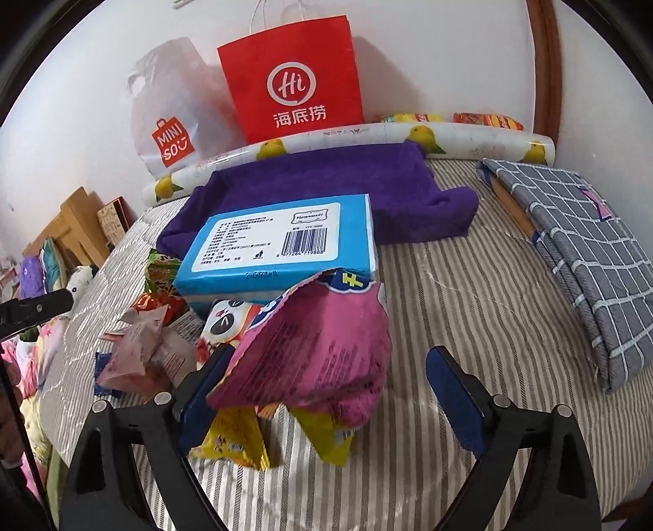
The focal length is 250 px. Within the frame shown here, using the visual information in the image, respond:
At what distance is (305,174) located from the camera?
373 millimetres

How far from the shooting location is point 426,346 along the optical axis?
16.4 centimetres

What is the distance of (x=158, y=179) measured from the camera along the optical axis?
0.428m

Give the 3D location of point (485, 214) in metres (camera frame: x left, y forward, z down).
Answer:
(-0.185, 0.256, -0.076)

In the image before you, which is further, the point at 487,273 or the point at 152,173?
the point at 152,173

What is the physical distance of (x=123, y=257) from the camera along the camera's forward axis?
33.5 cm

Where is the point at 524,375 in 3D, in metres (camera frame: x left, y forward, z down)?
(-0.137, 0.130, 0.069)

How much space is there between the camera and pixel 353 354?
0.309ft

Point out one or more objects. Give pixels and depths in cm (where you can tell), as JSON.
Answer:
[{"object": "blue tissue pack", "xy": [281, 245], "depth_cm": 17.0}, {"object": "grey checked cloth", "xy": [579, 245]}]

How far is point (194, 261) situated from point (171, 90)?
38.2cm

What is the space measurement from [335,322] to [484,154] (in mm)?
430

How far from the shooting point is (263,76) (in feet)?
1.029

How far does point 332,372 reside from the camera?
3.56 inches

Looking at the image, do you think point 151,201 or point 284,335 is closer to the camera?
point 284,335

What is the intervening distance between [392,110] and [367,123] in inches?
2.44

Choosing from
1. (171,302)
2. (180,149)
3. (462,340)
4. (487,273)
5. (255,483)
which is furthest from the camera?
(180,149)

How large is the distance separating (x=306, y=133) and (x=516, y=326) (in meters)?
0.390

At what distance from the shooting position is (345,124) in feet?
1.251
